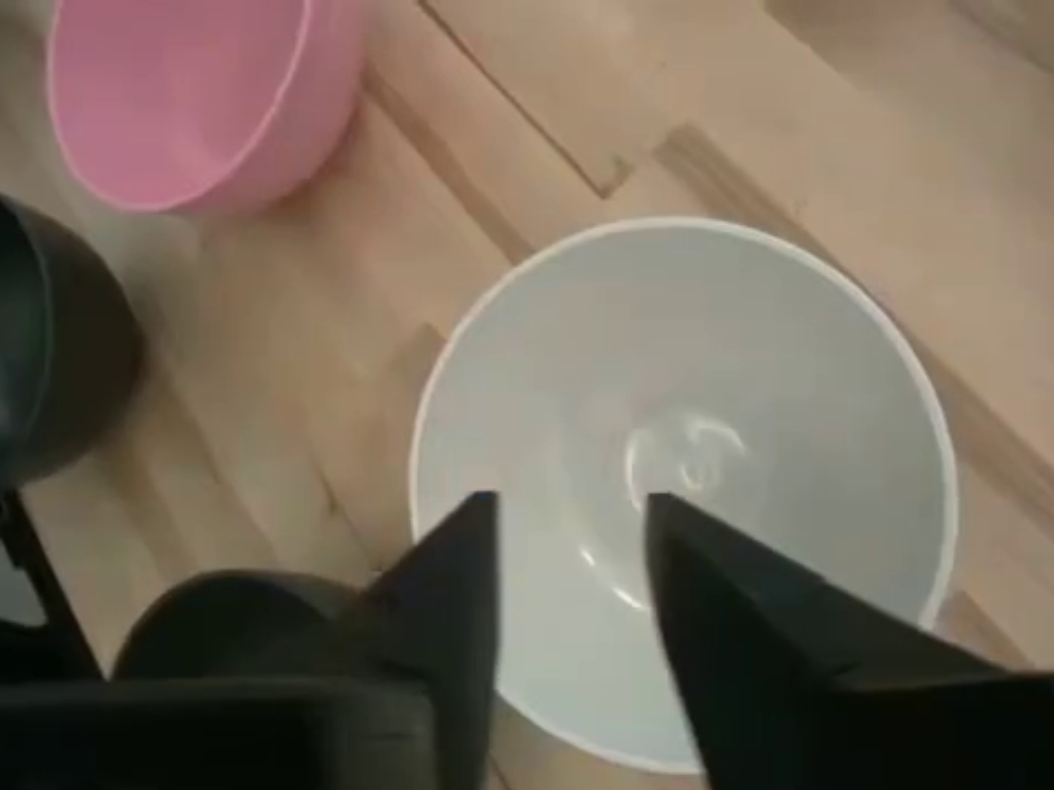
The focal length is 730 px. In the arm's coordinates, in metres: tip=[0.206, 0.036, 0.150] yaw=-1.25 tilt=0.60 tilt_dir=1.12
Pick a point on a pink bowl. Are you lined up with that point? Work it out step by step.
Pink bowl: pixel (199, 85)
Where the gripper would land if it went straight down: (760, 472)
Offset right in the image: about -0.248 m
Offset up in the image: about 0.179 m
Image right, in the arm's axes = (cos(yaw), sin(yaw)) = (cos(-1.25), sin(-1.25)) = (0.315, -0.949)
Image up, in the arm's axes = (-sin(yaw), cos(yaw)) = (0.949, 0.315)
Move = offset right * image right + offset up * image up = -0.248 * (0.315, -0.949) + 0.179 * (0.949, 0.315) = (0.092, 0.292) m
Target = tip + move = (0.206, 0.036) + (0.092, 0.292) = (0.298, 0.328) m
Distance to move = sqrt(0.092^2 + 0.292^2) = 0.306 m
Lined up (within 0.02 m)? 0.306 >= 0.02, so no
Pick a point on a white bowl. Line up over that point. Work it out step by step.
White bowl: pixel (675, 360)
Where the gripper would land if it went straight down: (760, 472)
Offset right in the image: about -0.024 m
Offset up in the image: about 0.039 m
Image right, in the arm's axes = (cos(yaw), sin(yaw)) = (cos(-1.25), sin(-1.25)) = (0.315, -0.949)
Image up, in the arm's axes = (-sin(yaw), cos(yaw)) = (0.949, 0.315)
Move = offset right * image right + offset up * image up = -0.024 * (0.315, -0.949) + 0.039 * (0.949, 0.315) = (0.029, 0.035) m
Target = tip + move = (0.206, 0.036) + (0.029, 0.035) = (0.235, 0.071) m
Distance to move = sqrt(0.029^2 + 0.035^2) = 0.045 m
Lined up before moving (within 0.02 m)? 0.045 >= 0.02, so no
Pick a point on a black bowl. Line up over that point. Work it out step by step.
Black bowl: pixel (1, 338)
Where the gripper would land if it went straight down: (760, 472)
Offset right in the image: about -0.393 m
Offset up in the image: about 0.065 m
Image right, in the arm's axes = (cos(yaw), sin(yaw)) = (cos(-1.25), sin(-1.25)) = (0.315, -0.949)
Image up, in the arm's axes = (-sin(yaw), cos(yaw)) = (0.949, 0.315)
Move = offset right * image right + offset up * image up = -0.393 * (0.315, -0.949) + 0.065 * (0.949, 0.315) = (-0.062, 0.393) m
Target = tip + move = (0.206, 0.036) + (-0.062, 0.393) = (0.144, 0.429) m
Distance to move = sqrt((-0.062)^2 + 0.393^2) = 0.398 m
Lined up before moving (within 0.02 m)? 0.398 >= 0.02, so no
